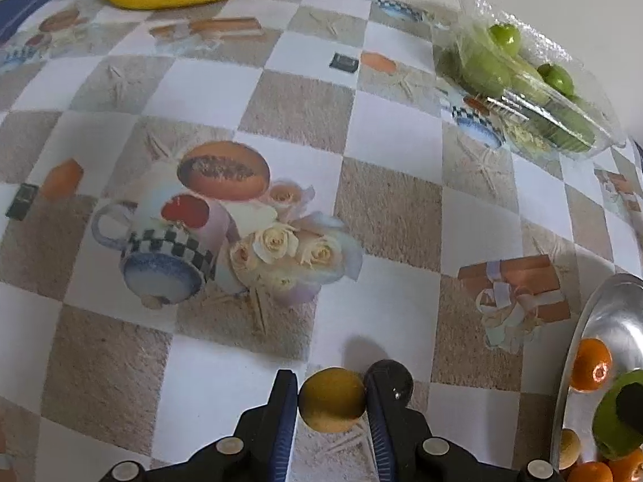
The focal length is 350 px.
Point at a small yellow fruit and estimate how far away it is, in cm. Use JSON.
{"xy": [332, 397], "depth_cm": 11.5}
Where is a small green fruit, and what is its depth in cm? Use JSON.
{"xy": [506, 34], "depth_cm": 24.4}
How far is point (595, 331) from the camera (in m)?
0.21
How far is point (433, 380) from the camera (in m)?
0.18
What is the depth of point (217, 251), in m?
0.17
